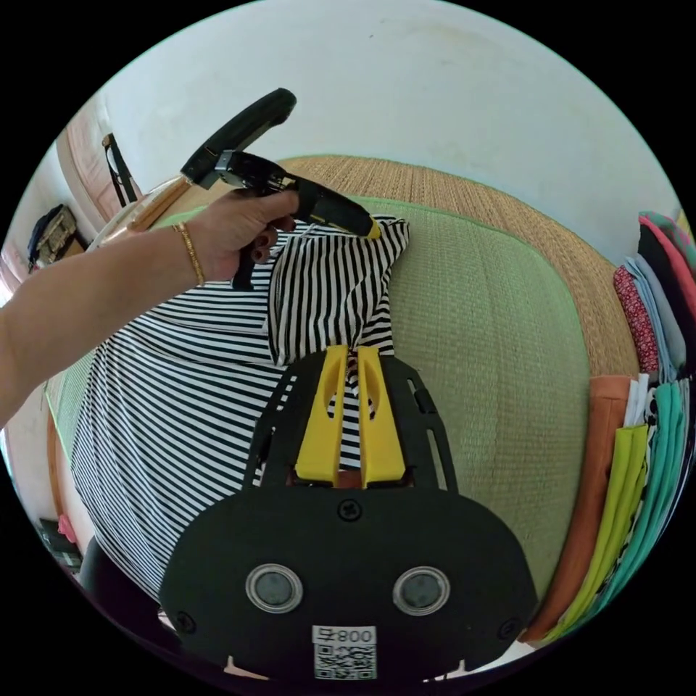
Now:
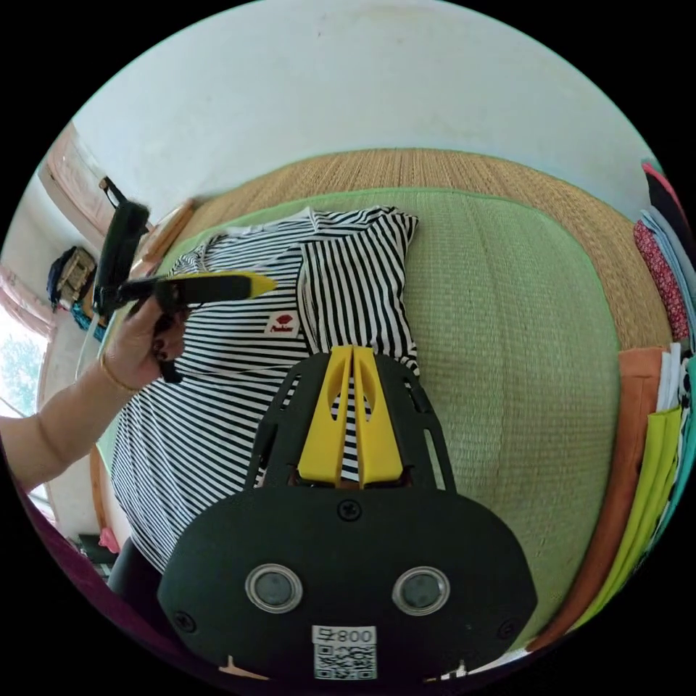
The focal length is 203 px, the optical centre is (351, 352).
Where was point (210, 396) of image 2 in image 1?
[196, 387]
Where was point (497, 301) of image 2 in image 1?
[494, 323]
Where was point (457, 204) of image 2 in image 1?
[463, 230]
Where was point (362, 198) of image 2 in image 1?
[374, 205]
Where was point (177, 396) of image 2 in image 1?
[154, 384]
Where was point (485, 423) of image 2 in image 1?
[482, 429]
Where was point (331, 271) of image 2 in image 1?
[344, 272]
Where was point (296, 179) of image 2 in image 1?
[306, 173]
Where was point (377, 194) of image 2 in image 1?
[389, 205]
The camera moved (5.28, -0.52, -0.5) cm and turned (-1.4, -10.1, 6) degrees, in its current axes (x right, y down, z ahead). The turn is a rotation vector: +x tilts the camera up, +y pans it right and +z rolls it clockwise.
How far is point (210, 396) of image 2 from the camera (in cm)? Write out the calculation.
In image 1: (196, 387)
Lens distortion: too large to triangulate
Depth by eye ≈ 24.8 cm
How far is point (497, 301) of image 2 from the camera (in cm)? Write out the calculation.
In image 1: (494, 323)
Lens distortion: too large to triangulate
Depth by eye ≈ 20.1 cm
